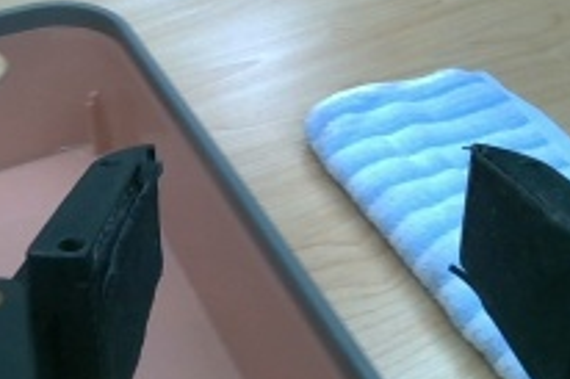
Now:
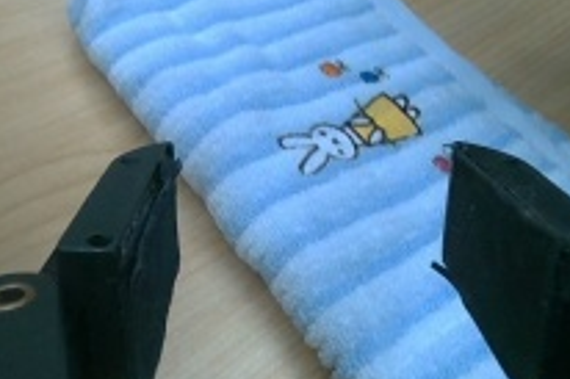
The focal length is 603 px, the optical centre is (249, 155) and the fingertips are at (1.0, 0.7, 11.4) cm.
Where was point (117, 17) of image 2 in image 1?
[350, 139]
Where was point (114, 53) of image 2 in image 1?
[352, 168]
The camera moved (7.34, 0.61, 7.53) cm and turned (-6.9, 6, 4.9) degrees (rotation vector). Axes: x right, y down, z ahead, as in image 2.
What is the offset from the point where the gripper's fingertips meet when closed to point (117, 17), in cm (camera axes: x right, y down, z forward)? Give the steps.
Match in image 1: (350, 139)
Lens distortion: small
Corrected for the turn = (350, 139) rotated by (6.9, -6, -4.9) degrees = (282, 60)
Disparity in x = 282 - 117 = 165 px
Pixels from centre = 282 - 249 = 33 px
Depth = (focal length · move right - pixels from centre · move ahead) / disparity = (603 · 7.34 - 33 · 7.53) / 165 = (4426.02 - 248.49) / 165 = 4177.53 / 165 = 25.3 cm
Right of the camera = (x - centre x) · depth / focal length = (117 - 249) · 25.3 / 603 = -5.5 cm
Down from the camera = (y - centre y) · depth / focal length = (17 - 155) · 25.3 / 603 = -5.8 cm
From the fingertips = (right, down, depth) - fingertips = (-5.5, -5.8, 25.3) - (1.0, 0.7, 11.4) = (-6.5, -6.5, 13.9) cm
If I closed now, would that point be between the fingertips? no
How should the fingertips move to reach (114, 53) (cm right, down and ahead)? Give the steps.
Match in image 1: (352, 168)
Lens distortion: small
Corrected for the turn = (352, 168) rotated by (6.9, -6, -4.9) degrees = (286, 89)
Disparity in x = 286 - 114 = 172 px
Pixels from centre = 286 - 249 = 37 px
Depth = (focal length · move right - pixels from centre · move ahead) / disparity = (603 · 7.34 - 37 · 7.53) / 172 = (4426.02 - 278.61) / 172 = 4147.41 / 172 = 24.1 cm
Right of the camera = (x - centre x) · depth / focal length = (114 - 249) · 24.1 / 603 = -5.4 cm
Down from the camera = (y - centre y) · depth / focal length = (53 - 155) · 24.1 / 603 = -4.1 cm
From the fingertips = (right, down, depth) - fingertips = (-5.4, -4.1, 24.1) - (1.0, 0.7, 11.4) = (-6.4, -4.8, 12.7) cm
If I closed now, would that point be between the fingertips? no
